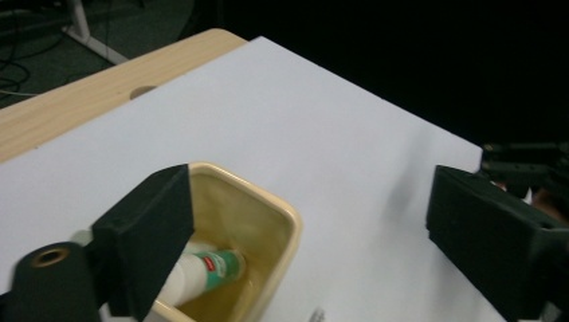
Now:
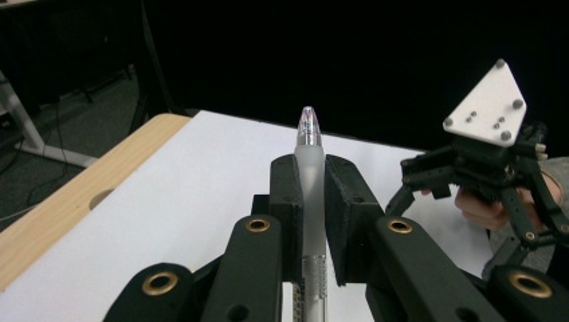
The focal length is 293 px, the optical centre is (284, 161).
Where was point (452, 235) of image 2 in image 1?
hidden
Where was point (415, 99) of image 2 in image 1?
[476, 99]
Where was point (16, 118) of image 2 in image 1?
[69, 0]
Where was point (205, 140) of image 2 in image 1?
[260, 67]
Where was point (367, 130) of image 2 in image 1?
hidden
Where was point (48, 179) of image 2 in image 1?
[87, 70]
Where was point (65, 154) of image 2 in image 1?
[107, 51]
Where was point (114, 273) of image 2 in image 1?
[143, 166]
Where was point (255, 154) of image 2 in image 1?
[308, 97]
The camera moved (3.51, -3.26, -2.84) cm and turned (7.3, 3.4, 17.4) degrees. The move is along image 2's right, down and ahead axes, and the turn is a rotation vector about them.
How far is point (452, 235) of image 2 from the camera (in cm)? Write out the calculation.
Match in image 1: hidden, so can't triangulate
Estimated depth ≈ 37.1 cm
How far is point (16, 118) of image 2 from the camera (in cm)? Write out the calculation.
Match in image 1: (69, 0)
Lens distortion: small
Corrected for the turn = (69, 0) rotated by (-7.3, -3.4, -17.4) degrees = (18, 111)
Parallax in y = 111 - 118 = -7 px, too small to triangulate
Estimated depth ≈ 137.3 cm
